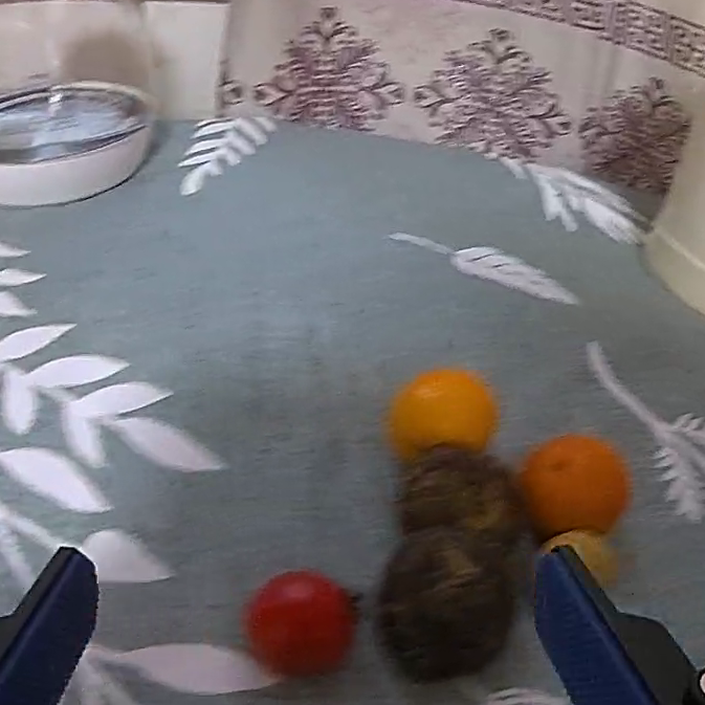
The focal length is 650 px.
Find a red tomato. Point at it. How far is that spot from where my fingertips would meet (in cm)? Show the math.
Where the fingertips would meet: at (309, 554), depth ~ 13.1 cm
Red tomato: at (302, 618), depth ~ 15.7 cm
Forward = object depth - fingertip depth = 15.7 - 13.1 = 2.6 cm
Right of the fingertips ~ -0.2 cm
Down from the fingertips ~ 2.4 cm
Total distance = sqrt(forward**2 + right**2 + down**2) = sqrt(2.6**2 + (-0.2)**2 + 2.4**2) = 3.5 cm
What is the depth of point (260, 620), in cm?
16.0
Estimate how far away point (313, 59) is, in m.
0.51
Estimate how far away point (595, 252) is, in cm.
40.9
